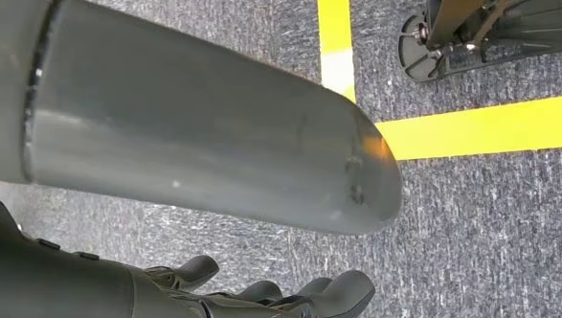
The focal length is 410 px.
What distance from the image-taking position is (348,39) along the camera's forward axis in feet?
2.191

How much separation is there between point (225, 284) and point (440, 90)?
55.4 cm

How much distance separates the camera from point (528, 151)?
0.513 meters

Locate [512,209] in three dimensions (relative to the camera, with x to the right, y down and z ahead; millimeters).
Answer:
(288, 63, 523)

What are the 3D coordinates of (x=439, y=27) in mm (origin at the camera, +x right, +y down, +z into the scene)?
(165, -136, 445)

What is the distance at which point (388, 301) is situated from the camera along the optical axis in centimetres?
62.4

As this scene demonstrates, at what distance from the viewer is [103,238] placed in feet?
3.804

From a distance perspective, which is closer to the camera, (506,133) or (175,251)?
(506,133)

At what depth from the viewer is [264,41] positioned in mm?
776

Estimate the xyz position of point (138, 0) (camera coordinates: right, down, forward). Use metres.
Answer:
(-0.358, -0.395, 1.033)

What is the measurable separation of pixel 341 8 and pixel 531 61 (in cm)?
28.7

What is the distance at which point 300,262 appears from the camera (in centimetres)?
72.5

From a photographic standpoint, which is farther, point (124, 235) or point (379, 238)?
point (124, 235)

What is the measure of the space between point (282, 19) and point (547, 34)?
409 mm

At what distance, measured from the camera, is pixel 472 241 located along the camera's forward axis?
0.552m

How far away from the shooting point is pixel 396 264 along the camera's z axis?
0.617m

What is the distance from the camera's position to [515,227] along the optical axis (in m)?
0.521

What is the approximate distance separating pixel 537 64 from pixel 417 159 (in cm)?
18.1

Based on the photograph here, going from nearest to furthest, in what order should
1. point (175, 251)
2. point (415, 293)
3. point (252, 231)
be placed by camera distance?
point (415, 293)
point (252, 231)
point (175, 251)

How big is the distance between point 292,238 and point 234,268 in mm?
168

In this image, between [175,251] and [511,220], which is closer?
[511,220]

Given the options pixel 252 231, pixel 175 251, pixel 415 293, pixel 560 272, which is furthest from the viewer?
pixel 175 251

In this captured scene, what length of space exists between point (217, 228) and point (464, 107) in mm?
524
